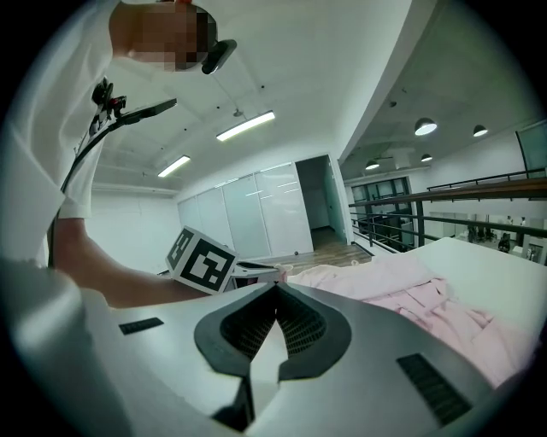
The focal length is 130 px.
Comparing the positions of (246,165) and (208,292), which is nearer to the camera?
(208,292)

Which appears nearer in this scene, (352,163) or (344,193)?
(344,193)

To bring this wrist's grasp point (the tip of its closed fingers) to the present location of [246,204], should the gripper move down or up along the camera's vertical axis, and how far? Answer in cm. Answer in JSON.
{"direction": "up", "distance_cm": 50.0}

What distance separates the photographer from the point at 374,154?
427.5 centimetres

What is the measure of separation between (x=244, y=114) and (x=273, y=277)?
3.501 metres

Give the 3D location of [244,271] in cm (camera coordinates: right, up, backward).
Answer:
(-5.5, -8.4, -19.9)

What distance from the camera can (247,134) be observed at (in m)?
3.094

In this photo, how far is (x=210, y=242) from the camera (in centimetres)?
15.0

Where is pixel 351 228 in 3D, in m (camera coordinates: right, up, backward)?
(1.767, -0.178, -2.825)

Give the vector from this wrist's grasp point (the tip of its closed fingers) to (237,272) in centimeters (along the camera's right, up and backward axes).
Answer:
(-5.7, -2.8, -8.2)

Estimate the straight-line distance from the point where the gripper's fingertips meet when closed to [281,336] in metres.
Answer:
0.276

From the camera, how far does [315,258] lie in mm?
2643

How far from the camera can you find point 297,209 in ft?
10.267

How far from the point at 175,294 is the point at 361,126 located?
2.458 metres

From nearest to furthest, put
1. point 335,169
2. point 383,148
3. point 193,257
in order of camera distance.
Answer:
point 193,257
point 335,169
point 383,148

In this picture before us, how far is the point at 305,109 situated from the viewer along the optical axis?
8.138ft

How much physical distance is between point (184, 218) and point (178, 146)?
2.397 meters

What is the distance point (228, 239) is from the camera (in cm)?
360.2

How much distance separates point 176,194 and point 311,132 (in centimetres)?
488.6

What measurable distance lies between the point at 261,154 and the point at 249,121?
4.268 feet

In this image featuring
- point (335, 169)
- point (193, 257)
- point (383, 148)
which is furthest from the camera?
point (383, 148)

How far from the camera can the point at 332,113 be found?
2157 millimetres

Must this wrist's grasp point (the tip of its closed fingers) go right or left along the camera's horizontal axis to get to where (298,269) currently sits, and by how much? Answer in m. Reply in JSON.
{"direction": "right", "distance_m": 0.401}

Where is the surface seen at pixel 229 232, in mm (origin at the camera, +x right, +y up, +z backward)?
(-1402, -342, -3580)

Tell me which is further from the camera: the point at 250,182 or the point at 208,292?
the point at 250,182

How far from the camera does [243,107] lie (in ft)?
7.313

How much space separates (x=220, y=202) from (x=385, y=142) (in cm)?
651.1
